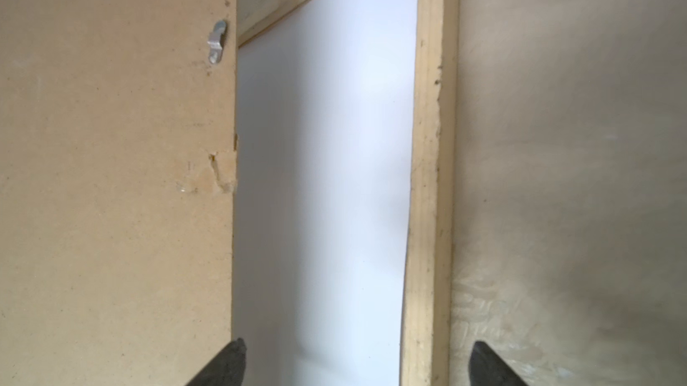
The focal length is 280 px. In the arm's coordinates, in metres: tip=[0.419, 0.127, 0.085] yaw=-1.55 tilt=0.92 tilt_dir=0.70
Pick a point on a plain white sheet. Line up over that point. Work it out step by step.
Plain white sheet: pixel (324, 171)
Going straight down, the gripper lands at: (423, 331)
Offset right in the picture ≈ -0.075 m
Offset up in the picture ≈ 0.091 m
Picture right, in the arm's axes = (cos(yaw), sin(yaw)) = (cos(-1.55), sin(-1.55)) = (0.021, -1.000)
Picture up, in the arm's axes = (-sin(yaw), cos(yaw)) = (1.000, 0.021)
Move = offset right * picture right + offset up * picture up = -0.075 * (0.021, -1.000) + 0.091 * (1.000, 0.021) = (0.089, 0.077) m
Target = tip + move = (0.419, 0.127) + (0.089, 0.077) = (0.508, 0.204) m
Length of the move = sqrt(0.089^2 + 0.077^2) = 0.118 m
Lined up already (within 0.02 m)? 0.118 >= 0.02, so no
